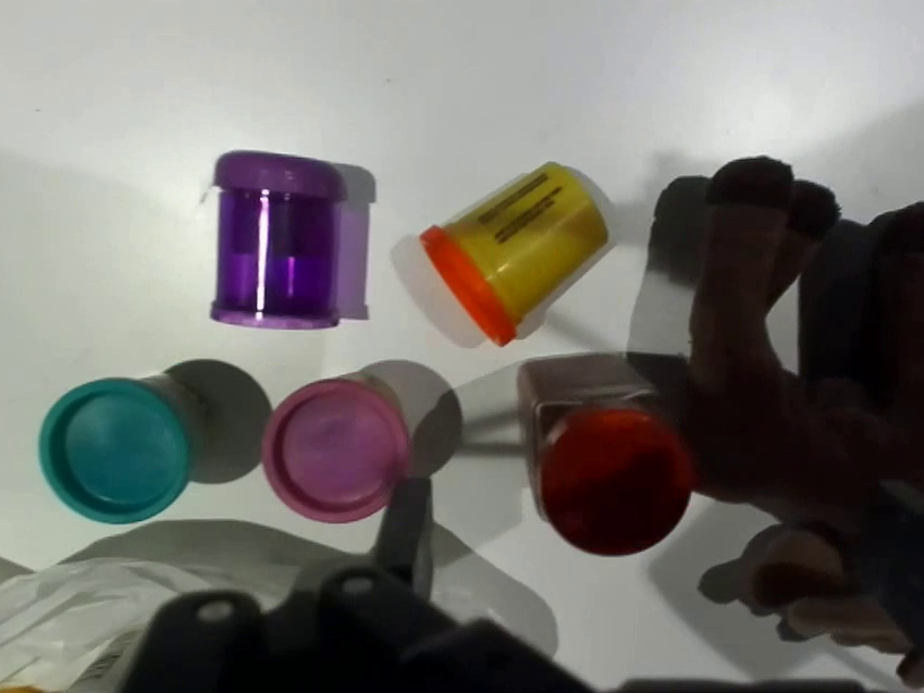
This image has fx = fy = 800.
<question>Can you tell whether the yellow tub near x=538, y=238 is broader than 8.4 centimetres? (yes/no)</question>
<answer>No</answer>
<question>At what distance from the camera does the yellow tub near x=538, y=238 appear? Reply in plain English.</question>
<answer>It's about 27.6 centimetres away.</answer>
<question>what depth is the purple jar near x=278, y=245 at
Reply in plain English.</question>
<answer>Looks like 27.4 centimetres.</answer>
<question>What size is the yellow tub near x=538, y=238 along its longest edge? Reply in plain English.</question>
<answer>Around 5.9 centimetres, longest side.</answer>
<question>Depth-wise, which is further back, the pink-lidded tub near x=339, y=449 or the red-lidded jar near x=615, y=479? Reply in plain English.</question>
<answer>It would be the pink-lidded tub.</answer>
